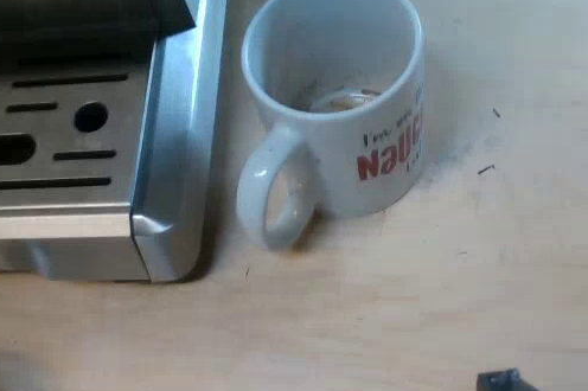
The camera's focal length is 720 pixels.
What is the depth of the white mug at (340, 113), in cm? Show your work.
Actual span: about 7.9 cm
Edge pixels: (260, 113), (421, 113)
Span in the image = 421 - 260 = 161 px
Depth = focal length * actual span / span in the image = 720 * 7.9 / 161 = 35.3 cm
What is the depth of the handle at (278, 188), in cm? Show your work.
Actual span: about 5.4 cm
Edge pixels: (253, 239), (303, 141)
Span in the image = sqrt((303 - 253)^2 + (239 - 141)^2) = 110 px
Depth = focal length * actual span / span in the image = 720 * 5.4 / 110 = 35.3 cm
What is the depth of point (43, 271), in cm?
39.1
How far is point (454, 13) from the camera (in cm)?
44.5
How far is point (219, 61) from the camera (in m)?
0.424
